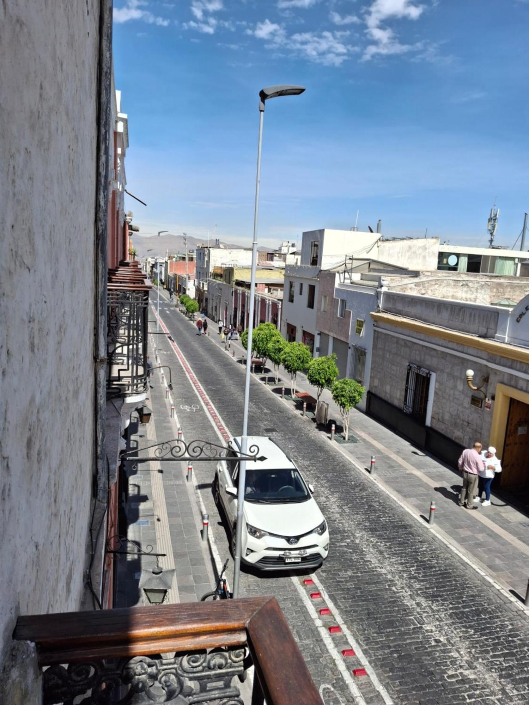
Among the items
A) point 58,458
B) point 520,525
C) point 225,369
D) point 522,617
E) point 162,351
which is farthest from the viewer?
point 162,351

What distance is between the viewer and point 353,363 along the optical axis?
2328 centimetres

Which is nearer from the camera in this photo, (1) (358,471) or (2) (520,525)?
(2) (520,525)

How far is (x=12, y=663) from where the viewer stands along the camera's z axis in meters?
1.40

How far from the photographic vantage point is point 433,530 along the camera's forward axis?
1156cm

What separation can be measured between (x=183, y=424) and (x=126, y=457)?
11.6 m

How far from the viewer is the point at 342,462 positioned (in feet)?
51.0

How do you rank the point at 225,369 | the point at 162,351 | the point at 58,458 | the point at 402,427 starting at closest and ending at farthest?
the point at 58,458, the point at 402,427, the point at 225,369, the point at 162,351

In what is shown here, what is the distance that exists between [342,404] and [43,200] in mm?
16025

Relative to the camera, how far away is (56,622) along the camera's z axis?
1622mm

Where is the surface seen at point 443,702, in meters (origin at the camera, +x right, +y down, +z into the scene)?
(2.27, 4.44, 6.77)

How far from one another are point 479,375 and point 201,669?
1426 cm

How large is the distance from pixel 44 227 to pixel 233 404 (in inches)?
794

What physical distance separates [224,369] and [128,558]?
19.1 metres

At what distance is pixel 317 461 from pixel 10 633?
1441 centimetres

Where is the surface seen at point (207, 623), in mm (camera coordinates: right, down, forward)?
(-190, 908, 1790)

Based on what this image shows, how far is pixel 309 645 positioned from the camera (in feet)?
25.5

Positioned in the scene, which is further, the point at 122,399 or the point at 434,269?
the point at 434,269

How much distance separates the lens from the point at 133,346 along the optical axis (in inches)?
275

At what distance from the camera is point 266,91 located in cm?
970

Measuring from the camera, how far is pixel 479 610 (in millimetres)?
8805

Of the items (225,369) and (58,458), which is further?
(225,369)

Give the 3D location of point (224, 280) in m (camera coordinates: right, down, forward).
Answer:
(-4.04, -7.32, 53.88)
